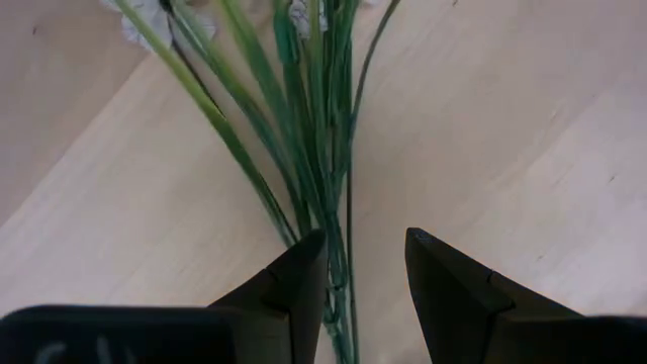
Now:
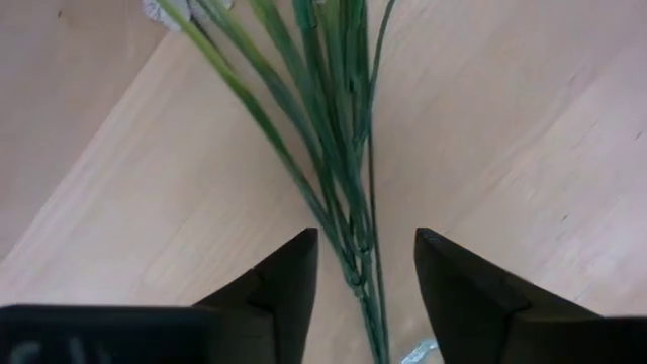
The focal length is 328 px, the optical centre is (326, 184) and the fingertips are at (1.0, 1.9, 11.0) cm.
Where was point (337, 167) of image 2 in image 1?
[314, 201]
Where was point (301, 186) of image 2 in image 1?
[276, 219]
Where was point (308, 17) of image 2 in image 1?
[291, 52]
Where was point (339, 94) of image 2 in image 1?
[319, 127]
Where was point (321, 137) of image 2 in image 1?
[299, 170]
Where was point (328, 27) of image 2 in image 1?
[310, 63]
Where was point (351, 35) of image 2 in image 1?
[334, 71]
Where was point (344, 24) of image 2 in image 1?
[327, 60]
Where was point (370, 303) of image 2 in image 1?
[343, 341]
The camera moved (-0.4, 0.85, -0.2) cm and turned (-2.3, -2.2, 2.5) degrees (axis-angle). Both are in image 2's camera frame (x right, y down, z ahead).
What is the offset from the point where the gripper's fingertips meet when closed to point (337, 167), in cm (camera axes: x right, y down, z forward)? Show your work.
Same point in image 1: (314, 201)
Lens distortion: small
Without the rotation = (314, 201) rotated by (2.3, 2.2, -2.5) degrees = (327, 188)
Shift in y = 188 − 167 = 21 px
Pixels from centre = 188 − 184 = 4 px
Depth = (focal length × move down − pixels from centre × move ahead) ÷ shift = (328 × 0.85 − 4 × (-0.2)) ÷ 21 = (278.8 − (-0.8)) ÷ 21 = 279.6 ÷ 21 = 13.3 cm
Right of the camera = (x − centre x) × depth ÷ focal length = (337 − 326) × 13.3 ÷ 328 = 0.4 cm
Down from the camera = (y − centre y) × depth ÷ focal length = (167 − 184) × 13.3 ÷ 328 = -0.7 cm
From the fingertips = (right, down, depth) − fingertips = (0.4, -0.7, 13.3) − (1.0, 1.9, 11.0) = (-0.6, -2.6, 2.3) cm
Between the fingers? no
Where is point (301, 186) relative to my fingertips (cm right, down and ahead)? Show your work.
Same point in image 1: (276, 219)
Lens distortion: small
Without the rotation = (276, 219) rotated by (2.3, 2.2, -2.5) degrees = (290, 207)
Shift in y = 207 − 186 = 21 px
Pixels from centre = 207 − 184 = 23 px
Depth = (focal length × move down − pixels from centre × move ahead) ÷ shift = (328 × 0.85 − 23 × (-0.2)) ÷ 21 = (278.8 − (-4.6)) ÷ 21 = 283.4 ÷ 21 = 13.5 cm
Right of the camera = (x − centre x) × depth ÷ focal length = (301 − 326) × 13.5 ÷ 328 = -1.0 cm
Down from the camera = (y − centre y) × depth ÷ focal length = (186 − 184) × 13.5 ÷ 328 = 0.1 cm
From the fingertips = (right, down, depth) − fingertips = (-1.0, 0.1, 13.5) − (1.0, 1.9, 11.0) = (-2.0, -1.8, 2.5) cm
Between the fingers? no
